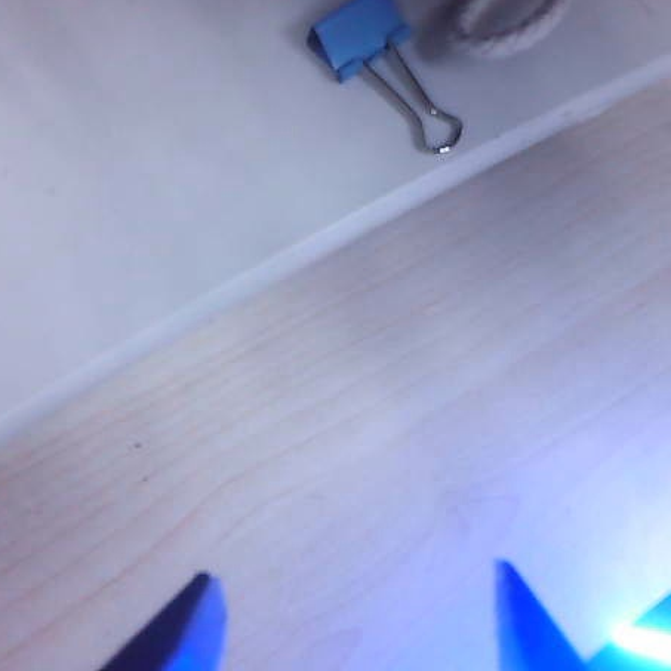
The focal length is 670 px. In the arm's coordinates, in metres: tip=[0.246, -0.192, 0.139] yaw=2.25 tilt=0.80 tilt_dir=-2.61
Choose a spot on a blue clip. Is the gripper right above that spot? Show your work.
Blue clip: at (366, 30)
Going straight down, the gripper lands at: (329, 541)
Offset right in the picture ~ 0.000 m
Offset up in the picture ~ 0.138 m
Picture right, in the arm's axes = (cos(yaw), sin(yaw)) = (cos(2.25), sin(2.25)) = (-0.628, 0.778)
Picture up, in the arm's axes = (-sin(yaw), cos(yaw)) = (-0.778, -0.628)
Move = offset right * picture right + offset up * picture up = 0.000 * (-0.628, 0.778) + 0.138 * (-0.778, -0.628) = (-0.107, -0.087) m
Goal = tip + move = (0.246, -0.192) + (-0.107, -0.087) = (0.139, -0.279) m
Distance to move = sqrt((-0.107)**2 + (-0.087)**2) = 0.138 m
Lined up (within 0.02 m)? 0.138 >= 0.02, so no
